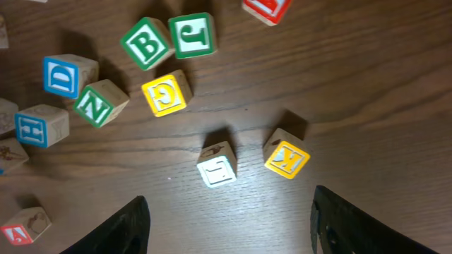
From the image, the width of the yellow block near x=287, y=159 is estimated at 3.0 centimetres.
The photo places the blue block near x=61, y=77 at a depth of 19.3 centimetres.
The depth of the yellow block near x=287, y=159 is 20.4 centimetres.
